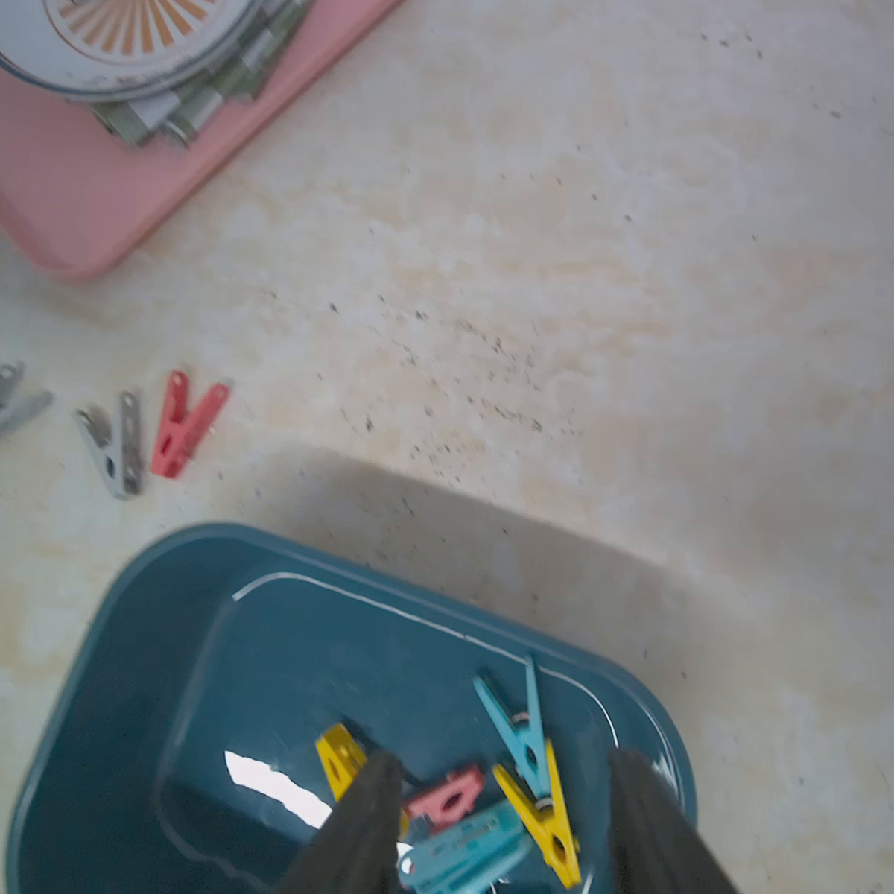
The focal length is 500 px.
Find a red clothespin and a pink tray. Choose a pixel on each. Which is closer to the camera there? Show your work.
Red clothespin: pixel (445, 802), depth ≈ 23.2 cm
Pink tray: pixel (78, 194), depth ≈ 31.1 cm
Depths: 23.2 < 31.1
Answer: red clothespin
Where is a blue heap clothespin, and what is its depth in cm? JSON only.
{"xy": [520, 731], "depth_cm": 23.4}
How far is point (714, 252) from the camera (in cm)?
28.4
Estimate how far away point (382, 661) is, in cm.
25.2
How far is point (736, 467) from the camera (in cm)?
26.2
